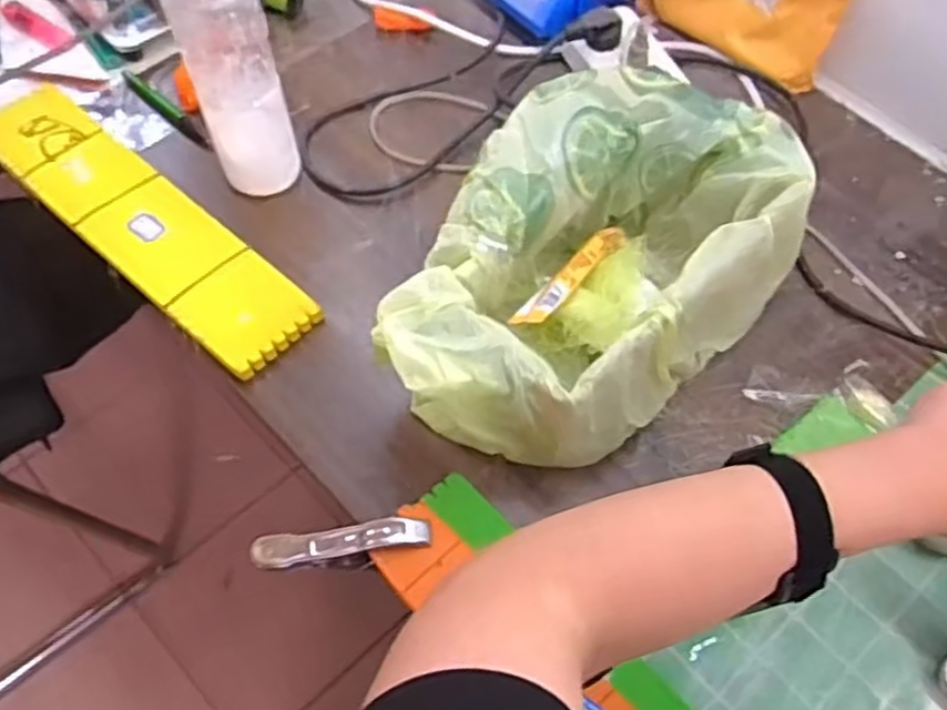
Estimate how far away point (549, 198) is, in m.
0.483
